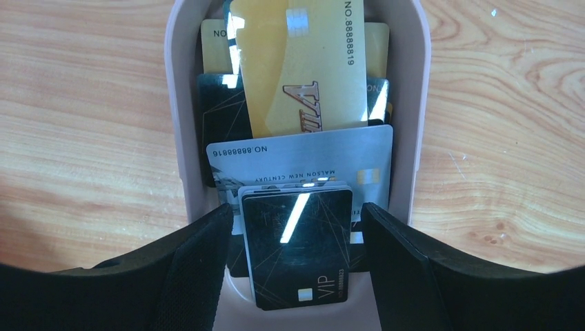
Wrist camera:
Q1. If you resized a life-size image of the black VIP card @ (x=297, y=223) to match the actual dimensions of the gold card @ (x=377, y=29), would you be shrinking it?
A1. yes

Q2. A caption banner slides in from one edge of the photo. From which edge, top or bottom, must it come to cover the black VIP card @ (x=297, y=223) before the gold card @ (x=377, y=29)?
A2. bottom

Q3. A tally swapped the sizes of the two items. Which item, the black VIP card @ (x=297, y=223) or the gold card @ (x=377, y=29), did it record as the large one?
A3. the gold card

